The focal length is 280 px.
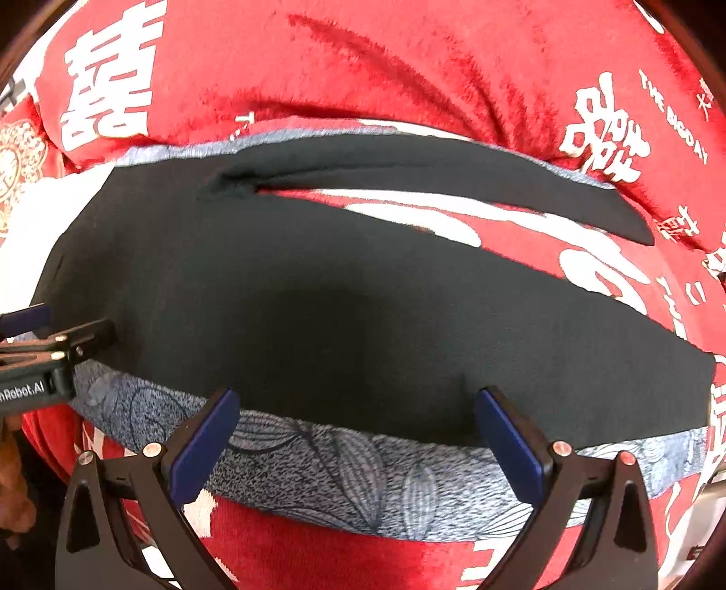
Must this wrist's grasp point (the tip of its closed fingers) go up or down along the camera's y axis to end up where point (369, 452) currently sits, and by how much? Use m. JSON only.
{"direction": "down", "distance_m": 0.028}

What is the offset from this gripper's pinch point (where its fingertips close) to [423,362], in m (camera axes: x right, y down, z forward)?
(0.033, -0.010, 0.007)

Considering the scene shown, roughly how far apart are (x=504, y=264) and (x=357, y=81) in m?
0.30

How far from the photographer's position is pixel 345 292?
0.512 feet

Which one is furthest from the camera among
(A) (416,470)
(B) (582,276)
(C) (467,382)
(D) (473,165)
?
(D) (473,165)

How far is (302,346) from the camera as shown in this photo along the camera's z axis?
14.1cm

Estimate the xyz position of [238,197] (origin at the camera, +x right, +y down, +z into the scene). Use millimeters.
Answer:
(-93, -89, 196)

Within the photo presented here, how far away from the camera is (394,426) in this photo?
121 mm

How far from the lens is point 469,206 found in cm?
22.3

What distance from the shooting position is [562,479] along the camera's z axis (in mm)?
48

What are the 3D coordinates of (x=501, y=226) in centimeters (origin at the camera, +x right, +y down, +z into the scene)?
(12.4, -7.0, 20.9)

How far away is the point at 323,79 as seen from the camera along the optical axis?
27.3 centimetres

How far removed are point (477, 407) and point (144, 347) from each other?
19.0 centimetres

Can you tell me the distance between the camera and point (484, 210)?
221mm

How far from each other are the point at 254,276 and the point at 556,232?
0.868 feet

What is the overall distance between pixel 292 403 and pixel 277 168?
179mm

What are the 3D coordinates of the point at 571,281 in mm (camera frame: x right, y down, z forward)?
(173, -23, 176)

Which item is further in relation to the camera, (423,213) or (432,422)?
(423,213)

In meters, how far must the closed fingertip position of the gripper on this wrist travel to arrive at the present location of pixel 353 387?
0.003

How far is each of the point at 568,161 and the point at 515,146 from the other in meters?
0.09

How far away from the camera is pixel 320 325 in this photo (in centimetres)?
14.6

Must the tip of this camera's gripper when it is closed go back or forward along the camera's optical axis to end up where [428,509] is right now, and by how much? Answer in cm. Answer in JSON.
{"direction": "back", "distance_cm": 2.8}

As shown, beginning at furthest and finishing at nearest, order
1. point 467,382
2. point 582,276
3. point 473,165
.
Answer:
1. point 473,165
2. point 582,276
3. point 467,382

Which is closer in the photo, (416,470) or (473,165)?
(416,470)

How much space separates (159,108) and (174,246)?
1.164ft

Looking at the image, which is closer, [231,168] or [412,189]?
[231,168]

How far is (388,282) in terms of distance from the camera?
160mm
